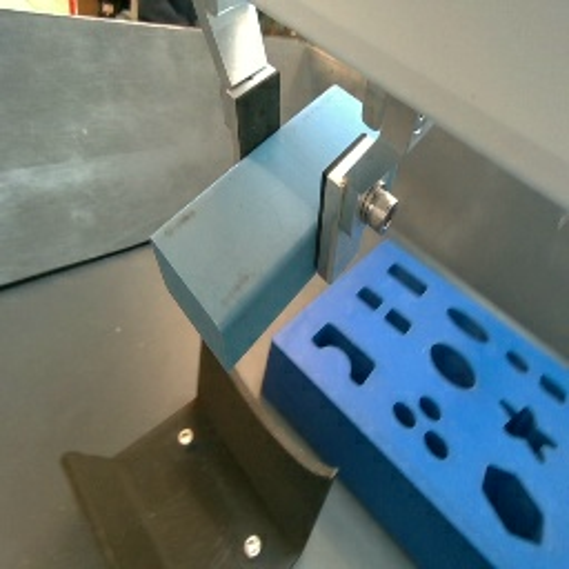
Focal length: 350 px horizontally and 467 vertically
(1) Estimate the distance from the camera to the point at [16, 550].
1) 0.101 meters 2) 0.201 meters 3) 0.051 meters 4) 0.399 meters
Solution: 2
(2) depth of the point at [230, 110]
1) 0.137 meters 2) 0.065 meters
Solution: 1
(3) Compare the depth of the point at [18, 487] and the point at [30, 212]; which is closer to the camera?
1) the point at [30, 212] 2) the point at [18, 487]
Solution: 2
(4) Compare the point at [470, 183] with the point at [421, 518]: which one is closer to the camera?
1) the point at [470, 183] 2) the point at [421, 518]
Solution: 2
